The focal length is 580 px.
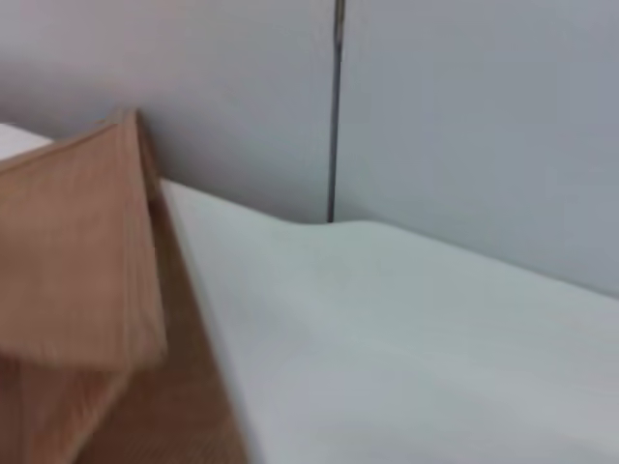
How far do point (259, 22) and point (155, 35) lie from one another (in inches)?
2.92

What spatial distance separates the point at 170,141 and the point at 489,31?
223mm

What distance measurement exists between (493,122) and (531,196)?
46mm

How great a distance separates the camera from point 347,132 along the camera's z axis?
32.9 cm

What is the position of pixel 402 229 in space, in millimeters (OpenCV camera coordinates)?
(53, -2, 355)

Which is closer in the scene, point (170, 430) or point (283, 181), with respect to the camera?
point (170, 430)

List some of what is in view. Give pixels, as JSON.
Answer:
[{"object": "bag", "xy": [77, 271]}]

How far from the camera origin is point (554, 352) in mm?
302

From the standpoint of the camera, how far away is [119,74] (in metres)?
0.379

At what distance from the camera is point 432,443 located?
0.883 ft

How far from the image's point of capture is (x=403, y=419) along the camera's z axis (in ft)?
0.908

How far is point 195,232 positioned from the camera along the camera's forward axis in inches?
13.94

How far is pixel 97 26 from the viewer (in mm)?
362

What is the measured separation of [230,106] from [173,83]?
4.1 centimetres

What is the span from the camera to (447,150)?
12.10 inches

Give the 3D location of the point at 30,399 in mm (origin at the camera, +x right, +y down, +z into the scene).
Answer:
(-138, 81, 286)
